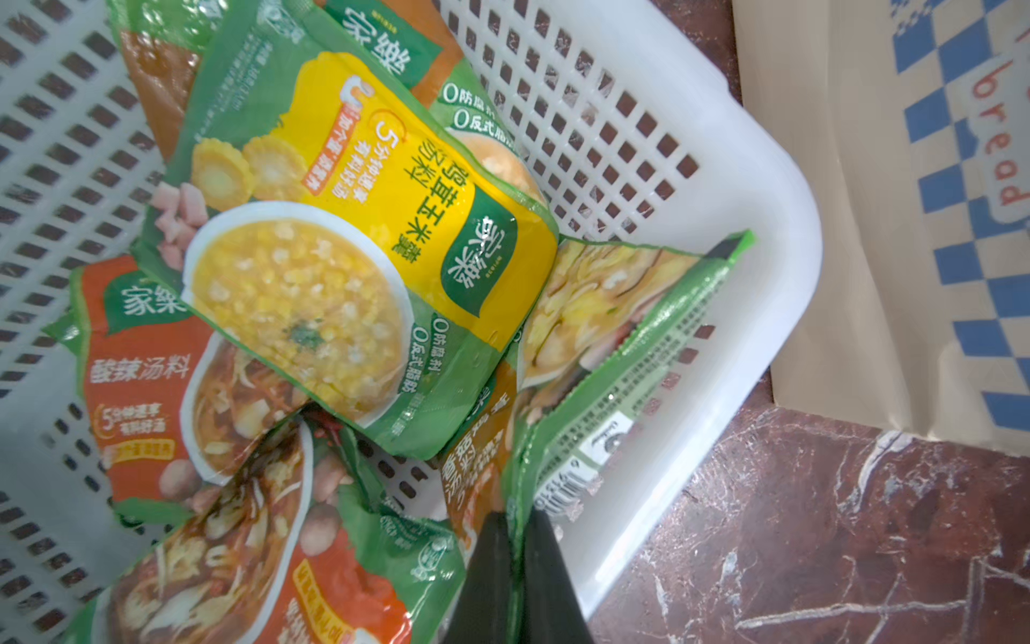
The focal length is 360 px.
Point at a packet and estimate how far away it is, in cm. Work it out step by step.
Position in the image: (373, 278)
Edges: (248, 349), (423, 108)
Size in pixels = √((423 - 248)² + (349 - 108)²) = 298 px
Real size ≈ 10.3 cm
Distance = focal length × real size / size in pixels = 360 × 10.3 / 298 = 12.4 cm
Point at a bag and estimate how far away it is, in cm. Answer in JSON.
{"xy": [291, 566], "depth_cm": 13.6}
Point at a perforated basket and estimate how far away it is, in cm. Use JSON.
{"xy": [652, 162], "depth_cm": 13.9}
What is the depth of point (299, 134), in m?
0.117
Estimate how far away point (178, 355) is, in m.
0.168
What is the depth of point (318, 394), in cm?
14.0
